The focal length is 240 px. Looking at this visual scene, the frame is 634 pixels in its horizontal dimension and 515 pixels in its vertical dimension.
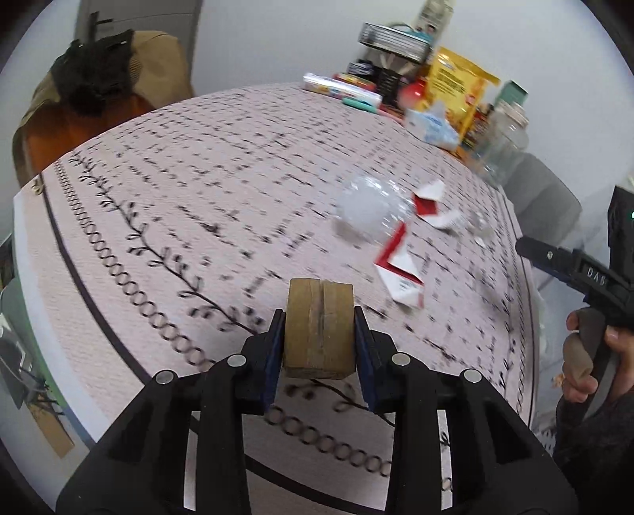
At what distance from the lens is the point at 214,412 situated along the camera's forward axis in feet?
0.165

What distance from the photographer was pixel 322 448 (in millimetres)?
101

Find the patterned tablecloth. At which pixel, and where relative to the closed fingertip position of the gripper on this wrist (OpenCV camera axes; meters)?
(178, 190), offset (-0.125, -0.092, 0.061)

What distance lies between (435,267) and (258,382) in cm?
20.1

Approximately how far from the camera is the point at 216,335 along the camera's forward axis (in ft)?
0.419

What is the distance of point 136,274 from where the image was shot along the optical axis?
133mm

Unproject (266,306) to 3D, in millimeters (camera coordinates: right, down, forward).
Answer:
(-32, 33, 149)

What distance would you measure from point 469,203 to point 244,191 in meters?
0.357

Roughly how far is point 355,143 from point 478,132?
66.2 centimetres

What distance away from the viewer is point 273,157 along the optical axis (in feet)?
0.861

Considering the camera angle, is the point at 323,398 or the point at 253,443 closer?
the point at 253,443

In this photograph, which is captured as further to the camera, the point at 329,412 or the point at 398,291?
the point at 398,291

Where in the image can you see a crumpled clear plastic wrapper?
(371, 208)

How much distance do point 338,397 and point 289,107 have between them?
0.454 meters

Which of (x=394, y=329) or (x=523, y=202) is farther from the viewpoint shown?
(x=523, y=202)

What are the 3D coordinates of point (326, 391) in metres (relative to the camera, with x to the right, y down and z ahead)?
(0.006, 0.079, 0.124)

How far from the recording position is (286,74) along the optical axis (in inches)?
39.63

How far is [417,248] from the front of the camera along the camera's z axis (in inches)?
8.92

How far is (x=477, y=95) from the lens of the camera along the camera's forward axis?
0.495m
